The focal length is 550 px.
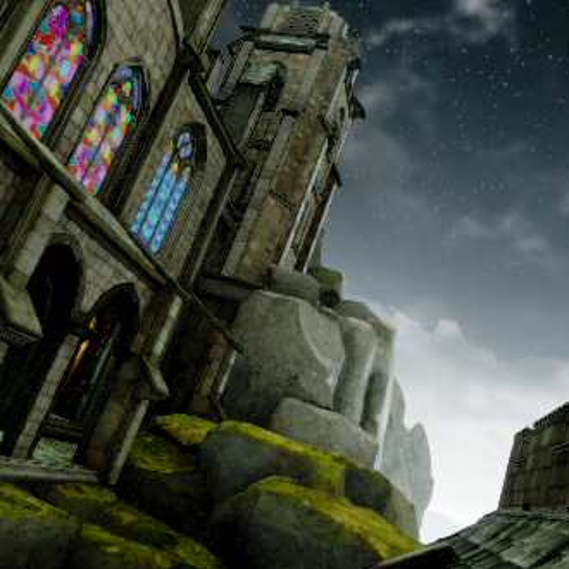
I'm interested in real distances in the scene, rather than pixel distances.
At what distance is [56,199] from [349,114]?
2590 centimetres

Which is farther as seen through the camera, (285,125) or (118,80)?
(285,125)

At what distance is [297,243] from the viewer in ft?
99.0

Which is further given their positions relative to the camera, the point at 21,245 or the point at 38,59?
the point at 38,59

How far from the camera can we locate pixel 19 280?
970 centimetres

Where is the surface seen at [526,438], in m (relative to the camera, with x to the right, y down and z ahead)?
(5.61, 3.64, 13.21)

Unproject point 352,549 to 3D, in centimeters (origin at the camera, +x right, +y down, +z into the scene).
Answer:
(139, 558, 1153)

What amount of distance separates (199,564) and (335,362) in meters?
13.2

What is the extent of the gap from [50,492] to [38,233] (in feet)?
19.0

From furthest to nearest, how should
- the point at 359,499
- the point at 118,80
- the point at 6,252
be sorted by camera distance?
the point at 118,80 > the point at 359,499 > the point at 6,252

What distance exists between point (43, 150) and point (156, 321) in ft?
20.4

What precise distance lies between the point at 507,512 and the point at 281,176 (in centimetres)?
1973

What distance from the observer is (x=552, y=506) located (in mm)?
8789

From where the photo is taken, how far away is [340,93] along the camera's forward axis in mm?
30682

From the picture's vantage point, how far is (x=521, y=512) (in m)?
9.90

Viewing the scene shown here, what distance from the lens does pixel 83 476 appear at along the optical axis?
1314 cm

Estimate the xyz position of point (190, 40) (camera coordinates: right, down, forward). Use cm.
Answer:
(-322, -813, 1860)

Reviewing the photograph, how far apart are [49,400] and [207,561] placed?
5.15 meters

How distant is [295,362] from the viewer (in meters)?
22.2

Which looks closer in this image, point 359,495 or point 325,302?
point 359,495

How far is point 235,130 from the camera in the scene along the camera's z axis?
24317mm

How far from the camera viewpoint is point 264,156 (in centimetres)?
2790

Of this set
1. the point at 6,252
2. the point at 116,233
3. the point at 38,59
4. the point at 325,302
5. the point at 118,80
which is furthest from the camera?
the point at 325,302
